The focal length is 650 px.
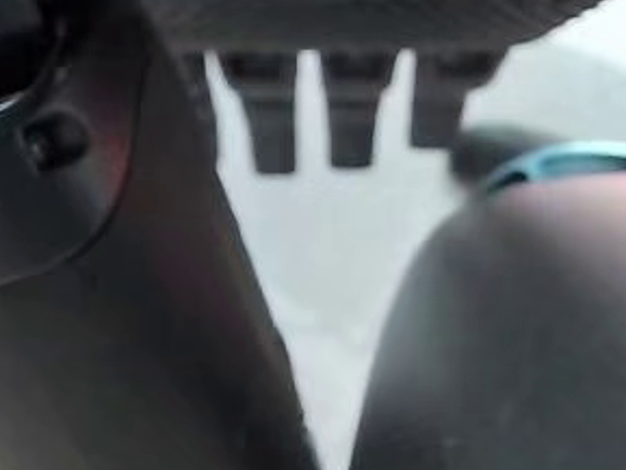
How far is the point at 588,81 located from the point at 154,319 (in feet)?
1.73

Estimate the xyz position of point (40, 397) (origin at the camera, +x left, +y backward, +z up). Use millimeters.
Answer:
(27, -62, -16)

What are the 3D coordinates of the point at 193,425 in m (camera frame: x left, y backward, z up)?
(0.013, -0.069, -0.021)

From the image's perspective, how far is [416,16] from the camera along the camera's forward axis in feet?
0.24

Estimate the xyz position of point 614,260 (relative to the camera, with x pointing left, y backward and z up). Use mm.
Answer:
(-29, -65, -3)

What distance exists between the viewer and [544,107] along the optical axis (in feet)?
1.71

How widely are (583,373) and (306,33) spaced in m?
0.05

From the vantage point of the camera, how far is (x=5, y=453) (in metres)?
0.07

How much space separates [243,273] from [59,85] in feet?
0.09

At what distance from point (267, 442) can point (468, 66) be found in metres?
0.08

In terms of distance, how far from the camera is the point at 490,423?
0.06m

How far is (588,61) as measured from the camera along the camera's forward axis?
52.5cm

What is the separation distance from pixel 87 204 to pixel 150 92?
1.2cm

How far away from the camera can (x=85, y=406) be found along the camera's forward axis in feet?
0.21

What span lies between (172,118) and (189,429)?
0.109ft

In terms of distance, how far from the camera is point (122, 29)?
0.197 ft

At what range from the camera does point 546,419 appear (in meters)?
0.08

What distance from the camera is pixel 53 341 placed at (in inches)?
2.34
